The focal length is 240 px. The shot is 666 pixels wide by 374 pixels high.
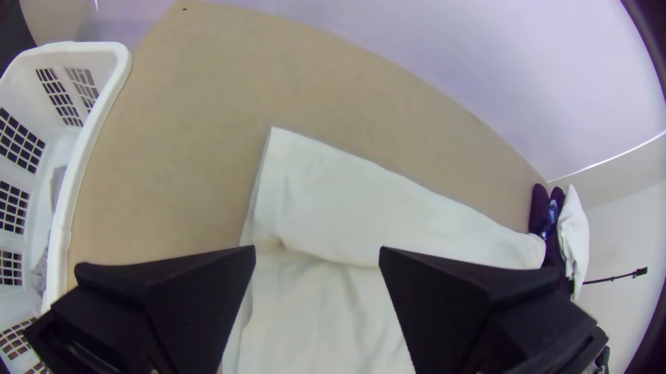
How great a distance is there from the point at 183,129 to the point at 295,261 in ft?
0.561

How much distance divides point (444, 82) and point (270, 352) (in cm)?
63.3

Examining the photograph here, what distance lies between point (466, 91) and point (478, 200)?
0.329m

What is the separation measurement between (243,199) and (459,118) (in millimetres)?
408

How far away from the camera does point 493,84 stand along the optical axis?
1.428 feet

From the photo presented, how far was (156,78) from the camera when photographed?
0.206 meters

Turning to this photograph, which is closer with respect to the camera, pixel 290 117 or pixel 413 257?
pixel 413 257

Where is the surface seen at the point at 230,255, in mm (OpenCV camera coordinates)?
(-32, 24, 84)

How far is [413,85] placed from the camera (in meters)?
0.351

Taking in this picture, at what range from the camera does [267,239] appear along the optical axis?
21.5 cm

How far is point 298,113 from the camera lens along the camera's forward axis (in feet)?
0.844

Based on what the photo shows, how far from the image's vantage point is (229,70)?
240mm

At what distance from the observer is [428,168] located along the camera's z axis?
313mm

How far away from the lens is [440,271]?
64 mm

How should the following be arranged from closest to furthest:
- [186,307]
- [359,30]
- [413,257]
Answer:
[186,307], [413,257], [359,30]

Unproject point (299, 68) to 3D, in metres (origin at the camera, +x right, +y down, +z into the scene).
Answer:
(-0.022, -0.156, 0.274)

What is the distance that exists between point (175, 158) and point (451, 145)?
0.392 meters

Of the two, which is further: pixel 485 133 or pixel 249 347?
pixel 485 133

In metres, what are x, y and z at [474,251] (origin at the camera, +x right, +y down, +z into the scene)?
(0.239, 0.091, 0.296)

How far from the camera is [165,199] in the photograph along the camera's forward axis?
18.8 cm

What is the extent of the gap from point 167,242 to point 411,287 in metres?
0.197

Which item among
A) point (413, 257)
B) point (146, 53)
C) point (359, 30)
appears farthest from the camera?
point (359, 30)
